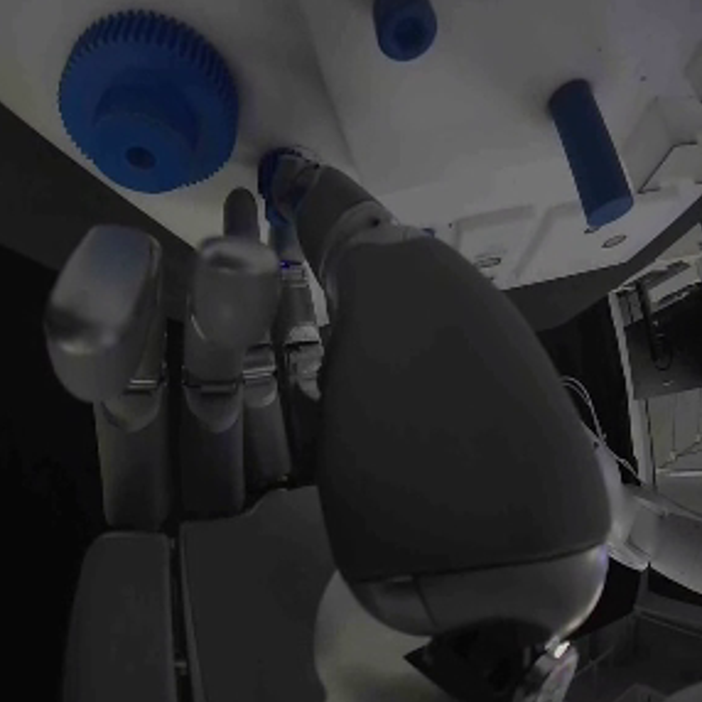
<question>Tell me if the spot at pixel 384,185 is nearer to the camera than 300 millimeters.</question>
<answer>yes</answer>
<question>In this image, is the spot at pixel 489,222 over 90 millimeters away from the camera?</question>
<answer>yes</answer>
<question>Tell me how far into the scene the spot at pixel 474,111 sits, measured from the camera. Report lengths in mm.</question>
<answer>About 92 millimeters from the camera.</answer>
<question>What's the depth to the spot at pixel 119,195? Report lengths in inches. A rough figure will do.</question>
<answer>It's roughly 5 inches from the lens.</answer>
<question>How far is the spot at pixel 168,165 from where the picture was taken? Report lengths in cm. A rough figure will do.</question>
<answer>Roughly 9 centimeters.</answer>
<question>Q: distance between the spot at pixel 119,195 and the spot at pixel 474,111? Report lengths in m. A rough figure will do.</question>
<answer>Close to 0.16 meters.</answer>
